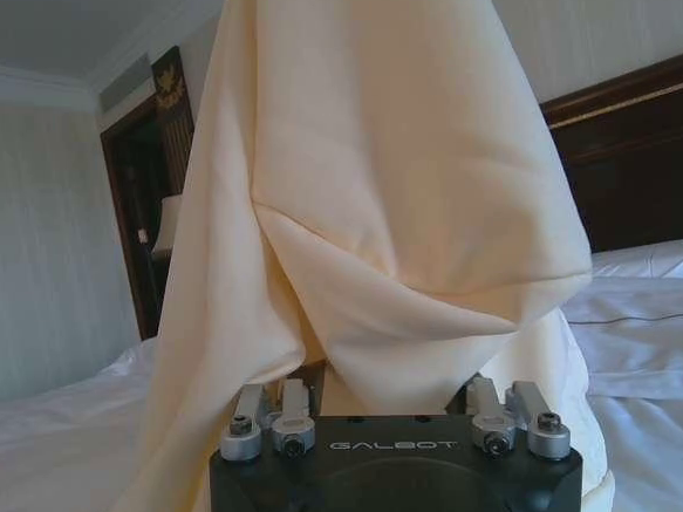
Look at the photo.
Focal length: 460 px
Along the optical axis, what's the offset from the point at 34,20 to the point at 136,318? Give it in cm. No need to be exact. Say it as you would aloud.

eighty-three centimetres

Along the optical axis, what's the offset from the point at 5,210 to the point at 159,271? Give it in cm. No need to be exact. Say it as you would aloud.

fifty-three centimetres

